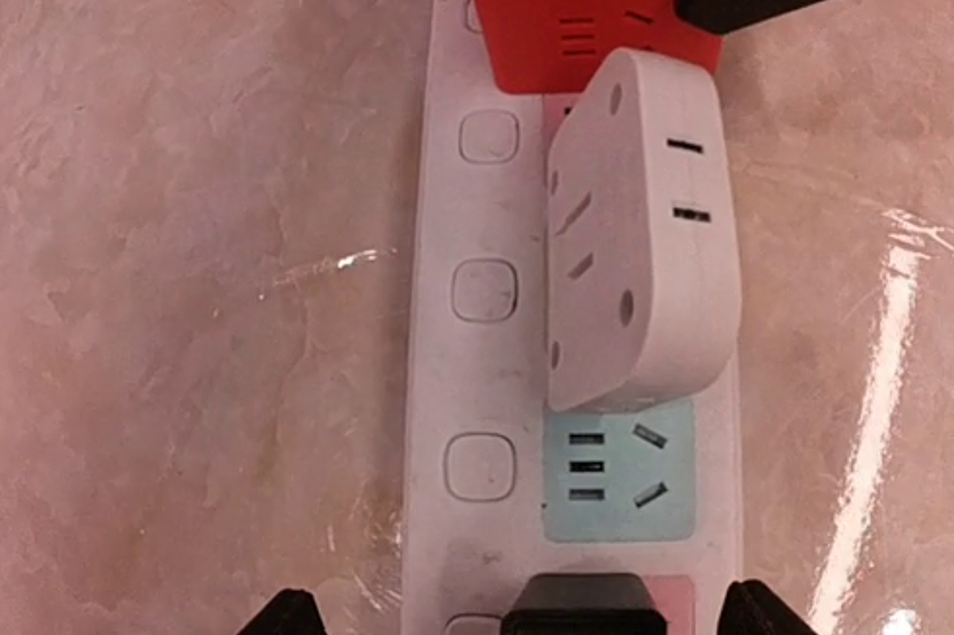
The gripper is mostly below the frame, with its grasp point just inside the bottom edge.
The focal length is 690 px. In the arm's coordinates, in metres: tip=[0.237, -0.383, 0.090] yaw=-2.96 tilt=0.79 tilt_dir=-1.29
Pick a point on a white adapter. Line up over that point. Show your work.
White adapter: at (646, 284)
Where the gripper would land: (524, 613)
Gap right in the image ≈ 0.021 m
Gap up in the image ≈ 0.050 m
Image right, in the arm's axes = (cos(yaw), sin(yaw)) = (cos(-2.96), sin(-2.96)) = (-0.984, -0.181)
Image up, in the arm's axes = (-sin(yaw), cos(yaw)) = (0.181, -0.984)
Move = gap right × image right + gap up × image up = 0.021 × (-0.984, -0.181) + 0.050 × (0.181, -0.984) = (-0.012, -0.053) m
Goal = tip + move = (0.237, -0.383) + (-0.012, -0.053) = (0.225, -0.436) m
Length of the move = √((-0.012)² + (-0.053)²) = 0.054 m
Lined up already (within 0.02 m)? 0.054 ≥ 0.02, so no
